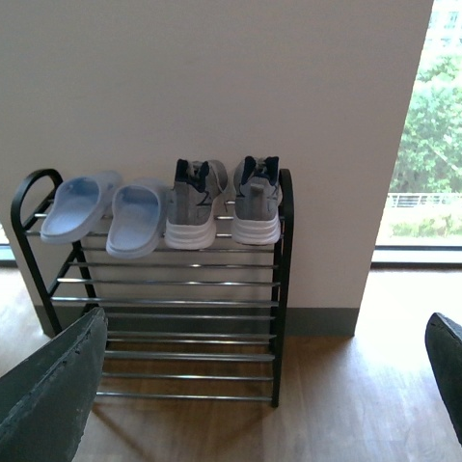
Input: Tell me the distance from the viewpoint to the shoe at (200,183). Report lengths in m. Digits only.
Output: 0.605
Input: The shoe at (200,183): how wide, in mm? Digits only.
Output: 68
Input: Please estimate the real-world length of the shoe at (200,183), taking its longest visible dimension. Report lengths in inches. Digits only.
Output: 5.8
